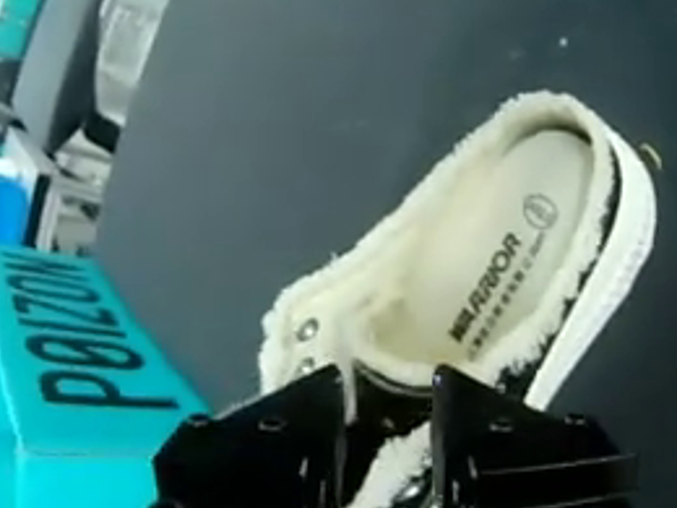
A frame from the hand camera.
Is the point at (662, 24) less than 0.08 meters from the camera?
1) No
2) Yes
1
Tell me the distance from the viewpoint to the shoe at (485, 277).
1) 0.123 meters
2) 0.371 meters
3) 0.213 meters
3
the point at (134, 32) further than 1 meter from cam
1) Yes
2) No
1
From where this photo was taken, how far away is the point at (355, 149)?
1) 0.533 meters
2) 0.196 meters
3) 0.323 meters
3
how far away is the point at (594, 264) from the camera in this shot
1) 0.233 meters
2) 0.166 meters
2
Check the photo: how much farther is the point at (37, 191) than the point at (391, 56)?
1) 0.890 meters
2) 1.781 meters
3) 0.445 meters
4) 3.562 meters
1
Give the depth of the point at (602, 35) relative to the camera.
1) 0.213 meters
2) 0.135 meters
1
